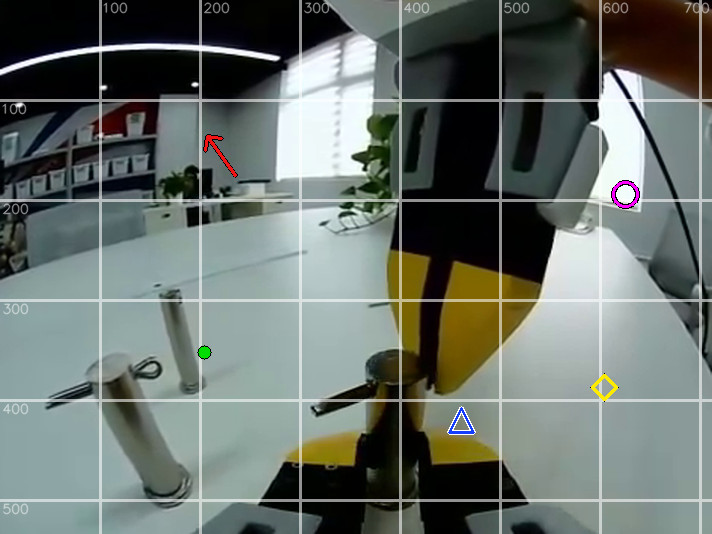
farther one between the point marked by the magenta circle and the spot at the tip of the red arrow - The spot at the tip of the red arrow.
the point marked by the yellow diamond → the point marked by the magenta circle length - 2.26 meters.
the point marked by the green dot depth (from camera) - 0.21 meters.
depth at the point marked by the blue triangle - 0.15 meters.
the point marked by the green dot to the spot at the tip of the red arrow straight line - 5.79 meters.
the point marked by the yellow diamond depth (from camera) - 0.15 meters.
